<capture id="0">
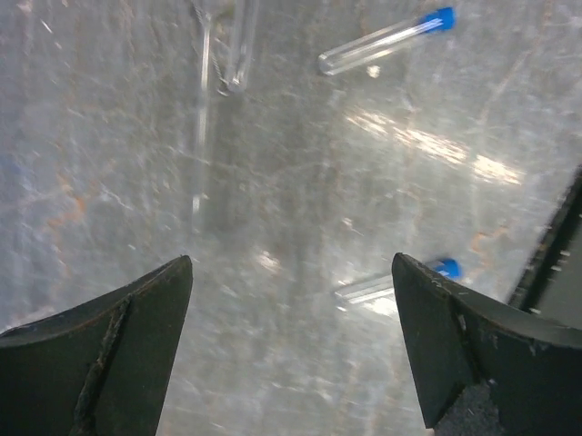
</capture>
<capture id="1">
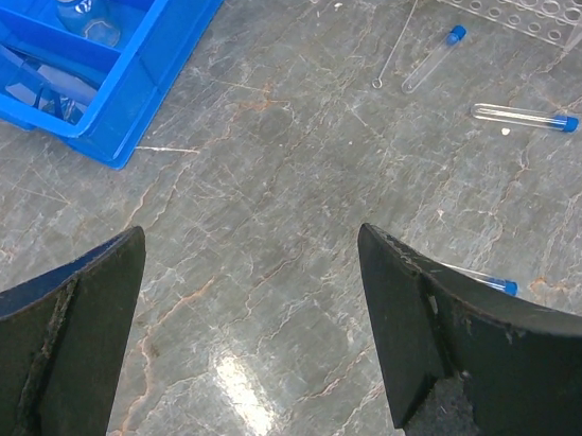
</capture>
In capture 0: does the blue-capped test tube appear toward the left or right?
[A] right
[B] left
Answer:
[A]
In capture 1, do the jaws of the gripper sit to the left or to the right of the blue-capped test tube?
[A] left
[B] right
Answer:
[A]
